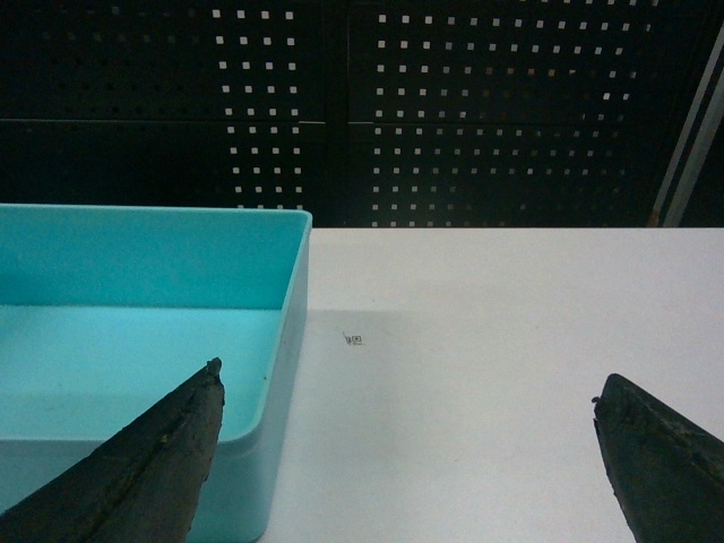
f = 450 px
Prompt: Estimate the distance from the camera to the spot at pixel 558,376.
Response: 15.0 inches

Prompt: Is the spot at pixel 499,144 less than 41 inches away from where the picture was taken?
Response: yes

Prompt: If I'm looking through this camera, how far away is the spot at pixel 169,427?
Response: 3.1 inches

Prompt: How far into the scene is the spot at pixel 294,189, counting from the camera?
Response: 32.6 inches

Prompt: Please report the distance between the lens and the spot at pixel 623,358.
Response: 15.9 inches

